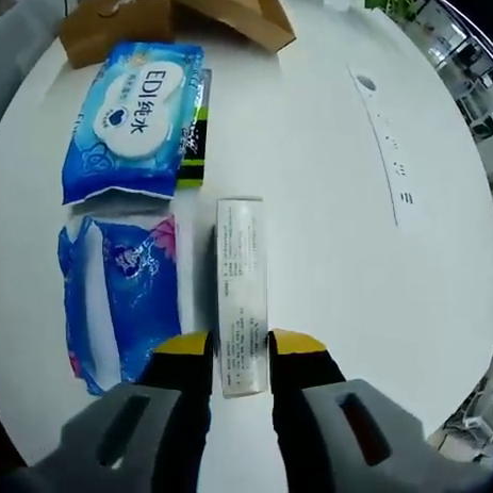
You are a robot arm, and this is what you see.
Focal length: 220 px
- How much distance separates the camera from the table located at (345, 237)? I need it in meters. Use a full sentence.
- The z-distance from the camera to the table located at (345, 237) is 0.205 meters.
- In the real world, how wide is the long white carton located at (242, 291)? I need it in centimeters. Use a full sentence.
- To grasp the long white carton located at (242, 291), the gripper must open about 2.7 centimeters.
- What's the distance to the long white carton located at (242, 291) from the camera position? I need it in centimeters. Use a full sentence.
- From the viewpoint of this photo, the long white carton located at (242, 291) is 11.9 centimeters away.
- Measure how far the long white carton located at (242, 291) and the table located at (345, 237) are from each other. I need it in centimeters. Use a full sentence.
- The direct distance between the long white carton located at (242, 291) and the table located at (345, 237) works out to 13.7 centimeters.
